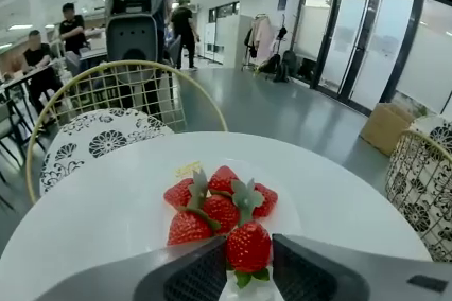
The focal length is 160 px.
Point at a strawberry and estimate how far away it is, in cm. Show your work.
Location: (219, 208)
Opposite edges: (211, 219), (235, 205)
Apparent span = sqrt((235 - 211)^2 + (219 - 205)^2) = 28 px
Physical span ≈ 2.2 cm
Distance = focal length * physical span / apparent span = 160 * 2.2 / 28 = 12.6 cm
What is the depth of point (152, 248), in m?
0.108
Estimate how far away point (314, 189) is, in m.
0.193
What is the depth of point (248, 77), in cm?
345.7
